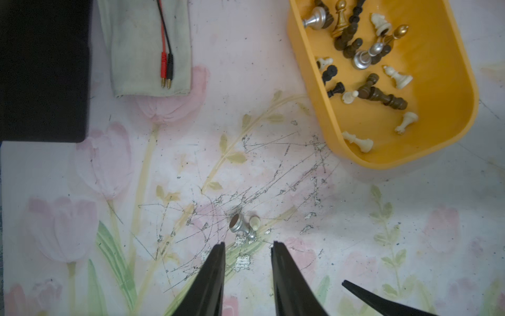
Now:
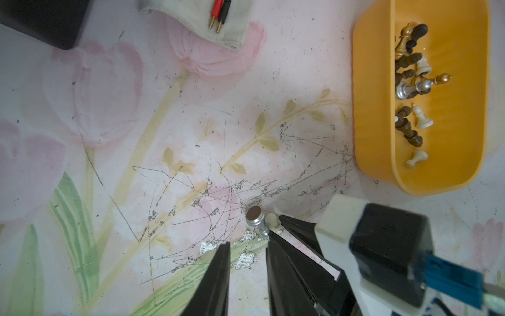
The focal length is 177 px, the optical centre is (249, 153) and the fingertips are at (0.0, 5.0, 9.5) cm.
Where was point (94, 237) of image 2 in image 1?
[126, 261]
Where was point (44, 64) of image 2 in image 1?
[73, 155]
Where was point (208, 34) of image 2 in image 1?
[162, 92]
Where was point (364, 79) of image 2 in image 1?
[304, 71]
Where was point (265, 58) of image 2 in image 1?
[213, 89]
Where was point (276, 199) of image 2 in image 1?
[256, 203]
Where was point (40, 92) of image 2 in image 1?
[75, 173]
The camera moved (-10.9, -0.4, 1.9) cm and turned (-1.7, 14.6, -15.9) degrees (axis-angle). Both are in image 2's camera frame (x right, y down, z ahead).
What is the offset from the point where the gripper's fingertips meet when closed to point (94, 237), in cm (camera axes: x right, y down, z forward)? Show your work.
In image 1: (126, 261)
Lens distortion: small
With the camera's turn undone = (126, 261) rotated by (1.7, -14.6, 15.9) degrees = (11, 229)
Disparity in x = 11 - 94 = -83 px
Pixels from centre = 11 - 249 = -238 px
Depth = (focal length * move right - pixels from centre * move ahead) / disparity = (177 * (-10.9) - (-238) * 1.9) / (-83) = (-1929.3 - (-452.2)) / (-83) = -1477.1 / (-83) = 17.8 cm
Right of the camera ≈ -15.6 cm
Down from the camera ≈ 7.9 cm
From the fingertips = (right, down, depth) - fingertips = (-15.6, 7.9, 17.8) - (0.0, 5.0, 9.5) = (-15.6, 2.9, 8.3) cm
Between the fingers? no
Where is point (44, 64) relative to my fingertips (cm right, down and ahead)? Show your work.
In image 1: (73, 155)
Lens distortion: small
With the camera's turn undone = (73, 155) rotated by (1.7, -14.6, 15.9) degrees = (-41, 74)
Disparity in x = -41 - 44 = -85 px
Pixels from centre = -41 - 249 = -290 px
Depth = (focal length * move right - pixels from centre * move ahead) / disparity = (177 * (-10.9) - (-290) * 1.9) / (-85) = (-1929.3 - (-551)) / (-85) = -1378.3 / (-85) = 16.2 cm
Right of the camera ≈ -18.9 cm
Down from the camera ≈ -7.6 cm
From the fingertips = (right, down, depth) - fingertips = (-18.9, -7.6, 16.2) - (0.0, 5.0, 9.5) = (-18.9, -12.6, 6.7) cm
Between the fingers? no
